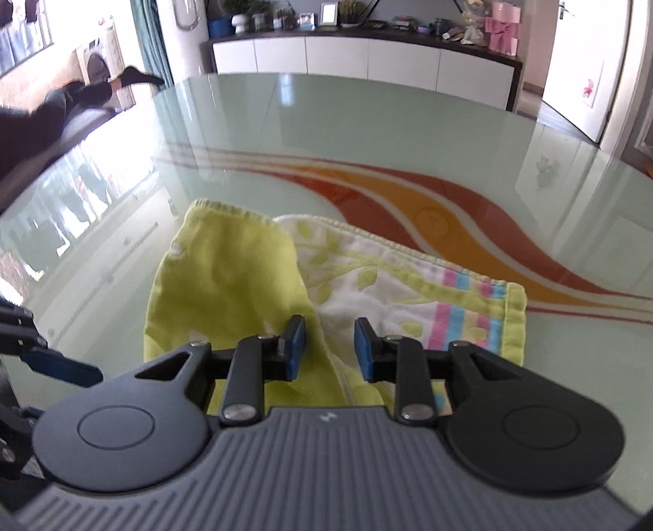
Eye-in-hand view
Along the viewing direction, how far away is the surface at (300, 105)?

42.7 cm

does the surface at (179, 63) sit closer to the lens than the surface at (439, 111) does

no

the camera and the surface at (251, 262) more than 10 cm apart?

yes

Quick one: the surface at (203, 262) nearer the lens than the surface at (544, 310)?

yes

So how far is the surface at (179, 63) from the surface at (203, 262)?

248.8 cm

